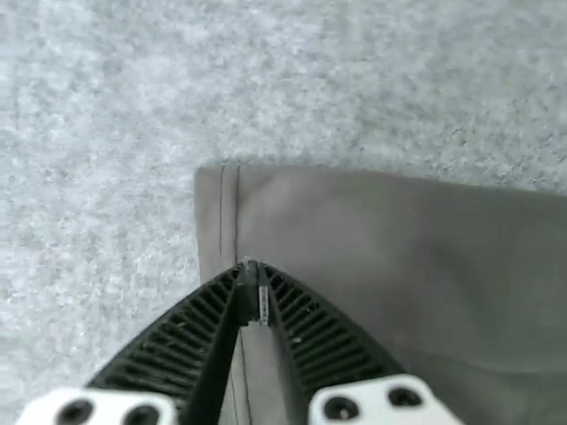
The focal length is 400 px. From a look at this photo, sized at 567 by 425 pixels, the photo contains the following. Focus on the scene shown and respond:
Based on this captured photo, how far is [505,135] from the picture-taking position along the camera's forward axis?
0.166m

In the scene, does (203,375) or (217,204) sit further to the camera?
(217,204)

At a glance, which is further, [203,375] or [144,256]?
[144,256]

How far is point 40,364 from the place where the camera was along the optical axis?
0.677 ft

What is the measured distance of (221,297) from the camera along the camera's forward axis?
11.3 cm

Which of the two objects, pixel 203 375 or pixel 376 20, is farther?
pixel 376 20

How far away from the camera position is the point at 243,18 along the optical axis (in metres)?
0.153

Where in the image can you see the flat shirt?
(399, 257)

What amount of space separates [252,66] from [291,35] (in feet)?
0.061

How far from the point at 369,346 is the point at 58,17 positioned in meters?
0.162

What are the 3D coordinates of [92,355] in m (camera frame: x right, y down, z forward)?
(-0.091, 0.075, 0.205)

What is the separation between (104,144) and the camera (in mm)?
168

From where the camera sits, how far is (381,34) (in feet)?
0.495

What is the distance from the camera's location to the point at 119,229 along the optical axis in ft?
0.589

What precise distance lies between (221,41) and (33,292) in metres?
0.145

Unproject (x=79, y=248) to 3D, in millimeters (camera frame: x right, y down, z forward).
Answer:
(-88, 18, 183)

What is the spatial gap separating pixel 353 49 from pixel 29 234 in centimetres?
15.9

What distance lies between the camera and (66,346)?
0.203 m
